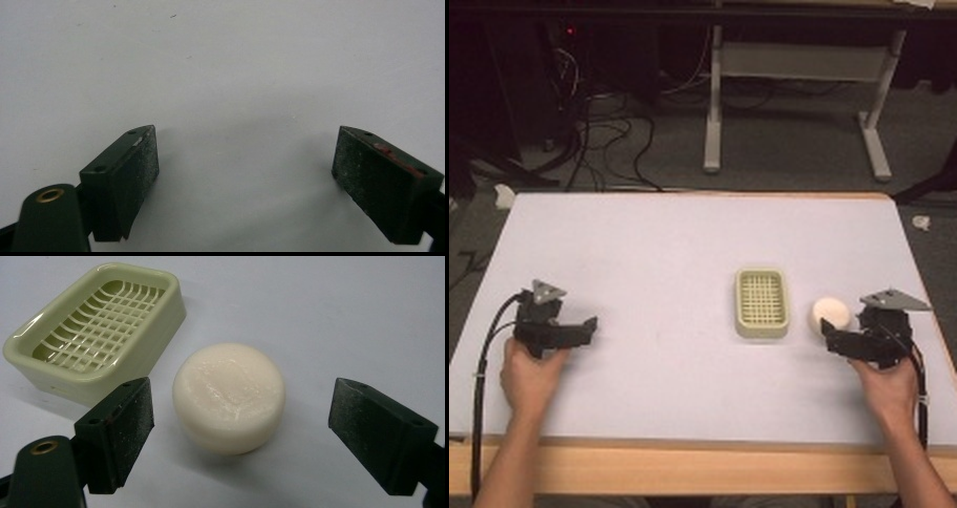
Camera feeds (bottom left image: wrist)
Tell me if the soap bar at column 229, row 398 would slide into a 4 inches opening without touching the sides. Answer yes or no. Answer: yes
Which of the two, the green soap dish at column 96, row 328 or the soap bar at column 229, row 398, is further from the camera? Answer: I'd go with the green soap dish.
